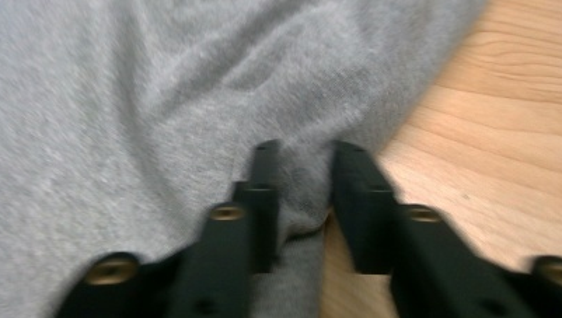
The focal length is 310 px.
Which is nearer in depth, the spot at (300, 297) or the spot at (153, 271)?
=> spot at (153, 271)
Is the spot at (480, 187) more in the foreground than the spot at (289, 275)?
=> no
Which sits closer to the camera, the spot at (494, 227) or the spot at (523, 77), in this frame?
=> spot at (494, 227)
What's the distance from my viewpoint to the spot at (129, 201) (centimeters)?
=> 10.9
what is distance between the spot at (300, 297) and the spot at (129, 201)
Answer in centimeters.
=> 6.8
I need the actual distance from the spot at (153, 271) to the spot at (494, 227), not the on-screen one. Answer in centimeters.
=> 11.7
